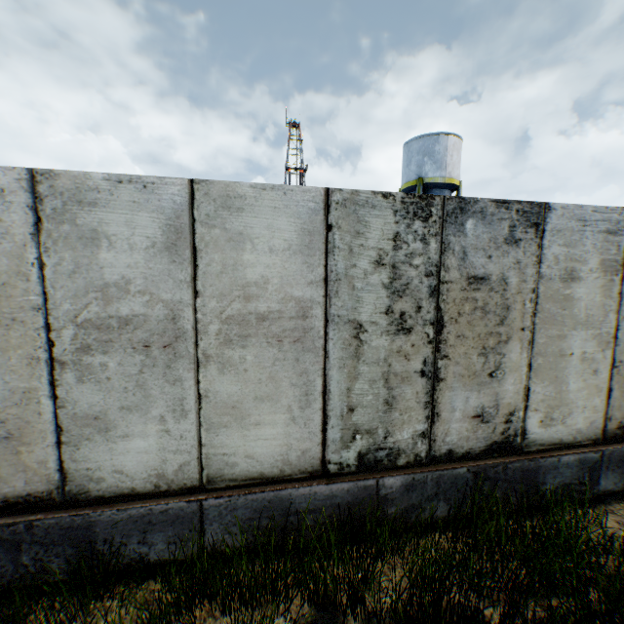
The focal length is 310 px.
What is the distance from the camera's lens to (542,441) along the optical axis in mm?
3832

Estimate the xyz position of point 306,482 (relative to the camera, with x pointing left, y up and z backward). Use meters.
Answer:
(0.06, -1.78, -3.26)

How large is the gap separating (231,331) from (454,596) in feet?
9.91

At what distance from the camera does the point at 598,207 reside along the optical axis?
11.8 feet

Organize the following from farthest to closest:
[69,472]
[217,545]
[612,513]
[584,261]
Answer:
1. [612,513]
2. [584,261]
3. [217,545]
4. [69,472]

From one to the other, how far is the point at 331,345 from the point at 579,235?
3.15m

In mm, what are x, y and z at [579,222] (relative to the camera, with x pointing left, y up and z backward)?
(-3054, 1018, -3561)

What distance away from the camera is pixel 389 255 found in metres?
3.16

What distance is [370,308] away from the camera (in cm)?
319

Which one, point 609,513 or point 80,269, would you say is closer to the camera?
point 80,269

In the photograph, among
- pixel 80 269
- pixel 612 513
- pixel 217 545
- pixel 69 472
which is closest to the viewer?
pixel 80 269

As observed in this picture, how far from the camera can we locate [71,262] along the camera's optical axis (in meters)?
2.62

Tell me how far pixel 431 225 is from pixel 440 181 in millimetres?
21517

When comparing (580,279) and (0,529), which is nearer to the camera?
(0,529)

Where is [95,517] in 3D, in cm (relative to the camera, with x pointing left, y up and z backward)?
(199, -189, -287)

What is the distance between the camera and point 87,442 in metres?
2.81

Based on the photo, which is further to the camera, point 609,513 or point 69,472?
point 609,513

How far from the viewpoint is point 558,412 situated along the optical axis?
3.83m

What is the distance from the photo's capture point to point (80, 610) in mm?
2770

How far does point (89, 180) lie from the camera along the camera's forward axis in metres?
2.58

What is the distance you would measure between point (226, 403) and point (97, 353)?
1215 mm

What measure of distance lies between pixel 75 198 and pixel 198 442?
2.39 m

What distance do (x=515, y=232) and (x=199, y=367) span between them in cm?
359
